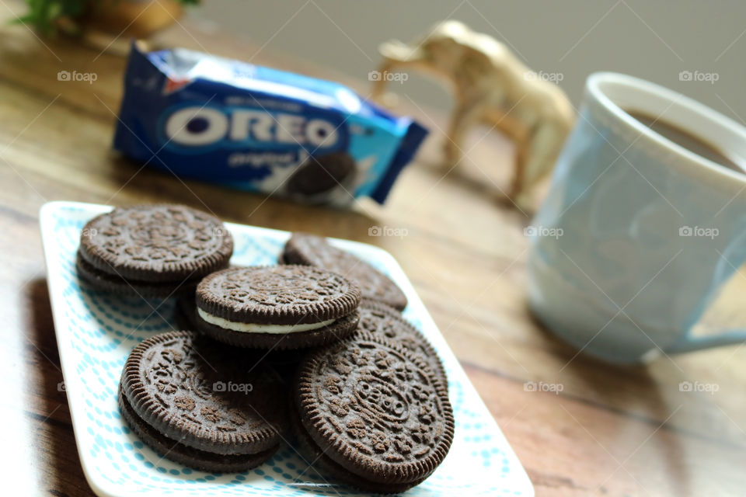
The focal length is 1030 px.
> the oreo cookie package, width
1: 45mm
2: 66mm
1
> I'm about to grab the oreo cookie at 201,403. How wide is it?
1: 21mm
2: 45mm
2
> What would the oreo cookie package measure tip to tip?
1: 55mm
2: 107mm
2
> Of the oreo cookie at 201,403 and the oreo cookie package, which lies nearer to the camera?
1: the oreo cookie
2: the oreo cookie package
1
